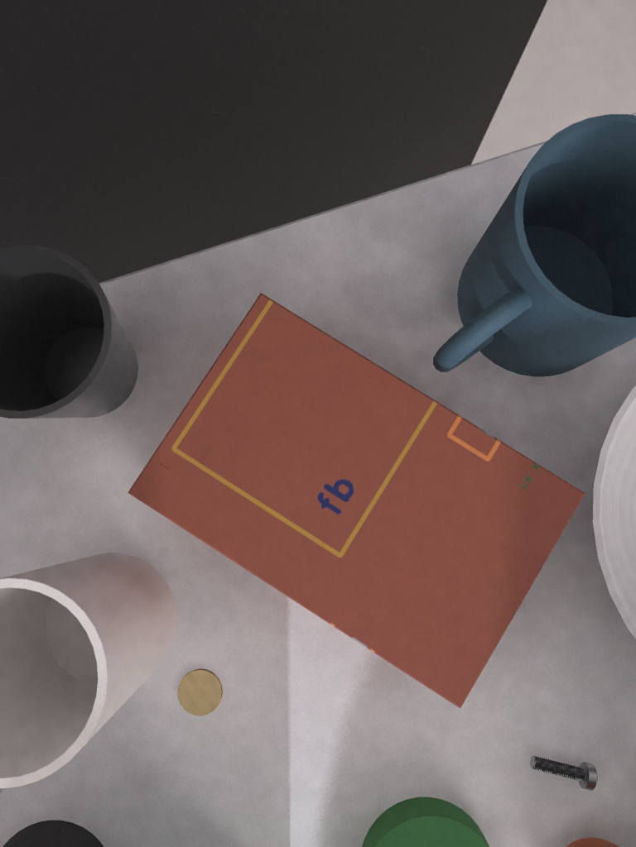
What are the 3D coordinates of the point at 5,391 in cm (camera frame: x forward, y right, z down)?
(28.4, -13.7, -1.4)

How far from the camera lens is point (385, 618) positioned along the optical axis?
258 mm

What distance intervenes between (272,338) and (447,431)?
82mm

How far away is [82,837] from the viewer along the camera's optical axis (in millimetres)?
301

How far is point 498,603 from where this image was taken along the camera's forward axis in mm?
259

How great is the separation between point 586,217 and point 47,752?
1.072 ft

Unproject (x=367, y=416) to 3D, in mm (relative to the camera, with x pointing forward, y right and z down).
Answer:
(268, 20, -3)

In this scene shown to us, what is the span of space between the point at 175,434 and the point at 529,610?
0.19 metres

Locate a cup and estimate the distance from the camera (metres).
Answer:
(59, 339), 0.331 metres

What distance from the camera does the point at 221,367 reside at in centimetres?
27.0

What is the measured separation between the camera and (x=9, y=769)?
214mm

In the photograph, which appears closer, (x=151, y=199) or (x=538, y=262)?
(x=538, y=262)

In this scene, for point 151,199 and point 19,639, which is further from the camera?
point 151,199

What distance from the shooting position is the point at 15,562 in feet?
1.06

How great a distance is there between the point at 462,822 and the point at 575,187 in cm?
29.3

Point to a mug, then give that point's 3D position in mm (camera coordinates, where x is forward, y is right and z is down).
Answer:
[567,249], at (339, 130, -91)

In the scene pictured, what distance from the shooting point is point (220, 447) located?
0.27 metres

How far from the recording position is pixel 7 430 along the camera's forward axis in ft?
1.08
